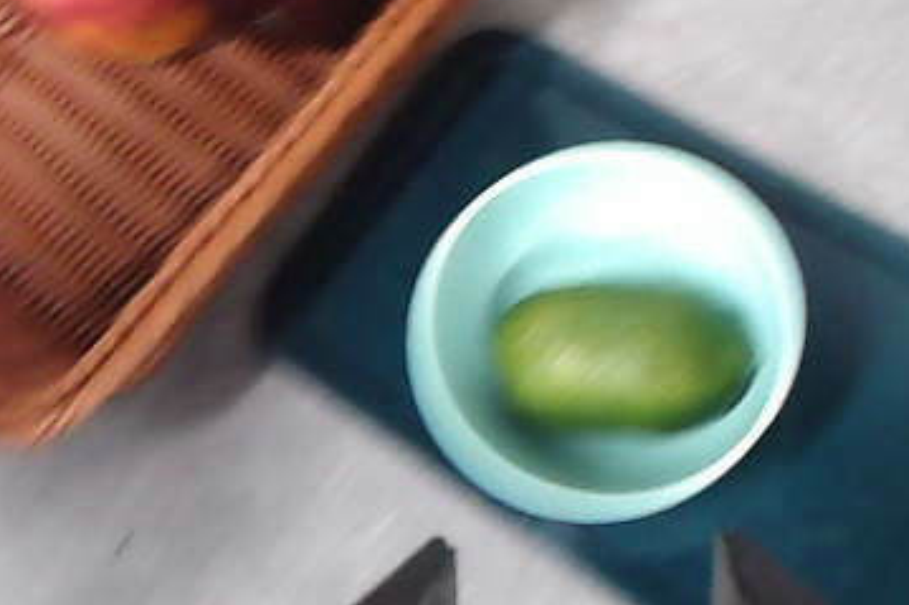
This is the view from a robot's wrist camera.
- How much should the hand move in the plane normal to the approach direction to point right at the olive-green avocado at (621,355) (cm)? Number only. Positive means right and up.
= [1.2, -7.1]
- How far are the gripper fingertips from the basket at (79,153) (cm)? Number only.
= 39.4
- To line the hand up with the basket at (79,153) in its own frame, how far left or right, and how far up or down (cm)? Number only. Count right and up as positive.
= [-19.7, -3.7]
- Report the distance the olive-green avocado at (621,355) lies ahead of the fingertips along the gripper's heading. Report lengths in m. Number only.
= 0.217
